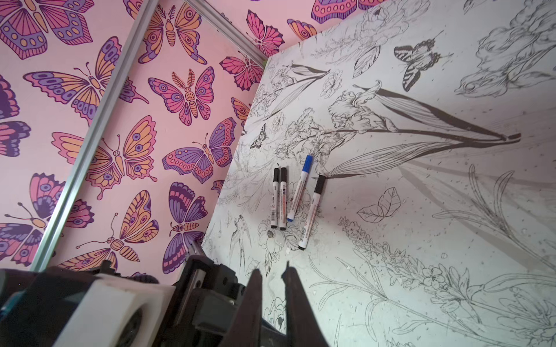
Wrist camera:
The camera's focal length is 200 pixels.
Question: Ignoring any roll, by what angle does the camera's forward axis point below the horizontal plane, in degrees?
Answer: 39 deg

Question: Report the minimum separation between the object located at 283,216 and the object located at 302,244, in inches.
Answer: 2.3 in

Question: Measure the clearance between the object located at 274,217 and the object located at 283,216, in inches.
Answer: 0.6 in

